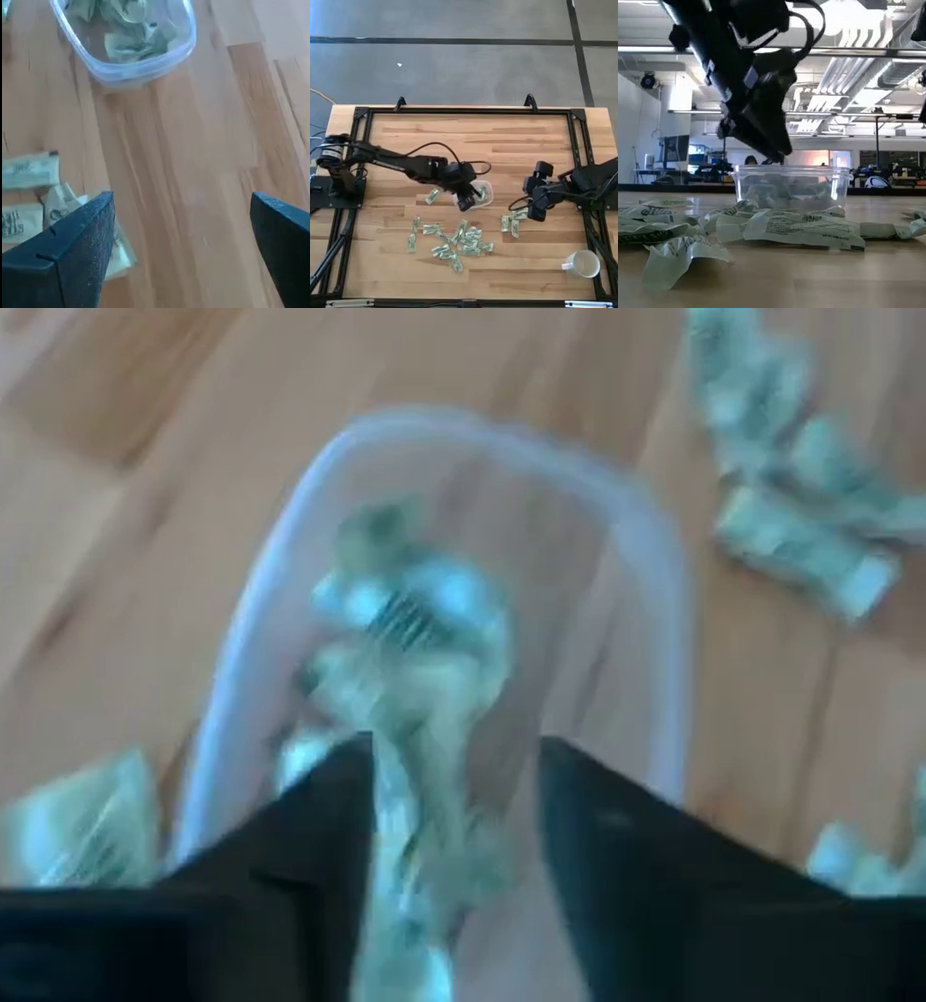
- How far from the spot at pixel (865,404) is the pale green sachet located at (407,867)? Answer in a sentence.
- It's about 24.7 centimetres.
- Let me check the distance from the spot at pixel (212,811) to the spot at pixel (290,558). Tell me briefly.
- About 7.0 centimetres, straight-line.
- Distance of the pale green sachet located at (407,867) from the lens? Answer in a sentence.
- It's about 15.5 centimetres away.
- How far does the camera sit from the spot at pixel (290,558)? Tell me briefly.
- Around 17.0 centimetres.
